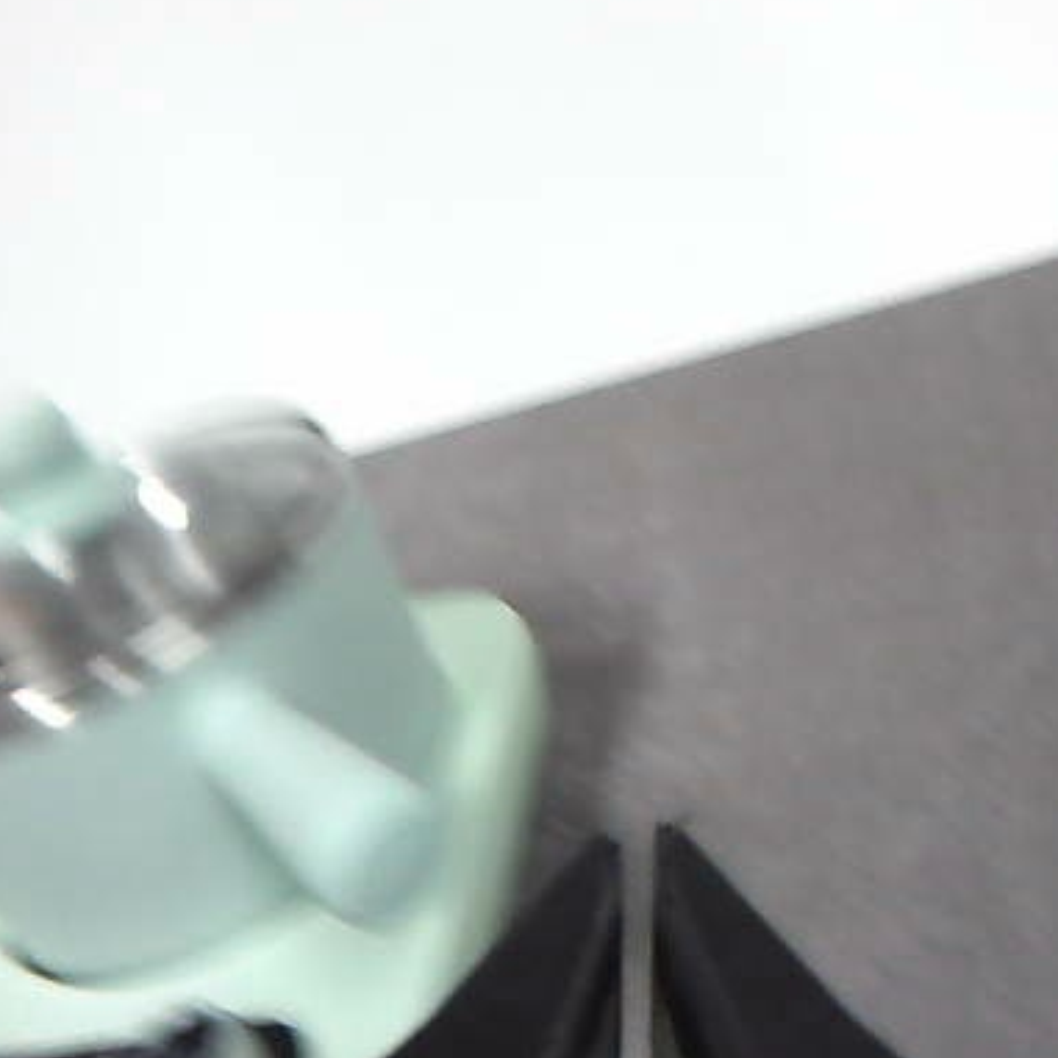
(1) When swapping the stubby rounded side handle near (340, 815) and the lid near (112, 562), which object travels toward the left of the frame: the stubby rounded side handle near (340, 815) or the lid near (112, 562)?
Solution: the stubby rounded side handle
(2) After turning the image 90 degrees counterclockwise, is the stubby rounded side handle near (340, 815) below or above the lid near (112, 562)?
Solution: above
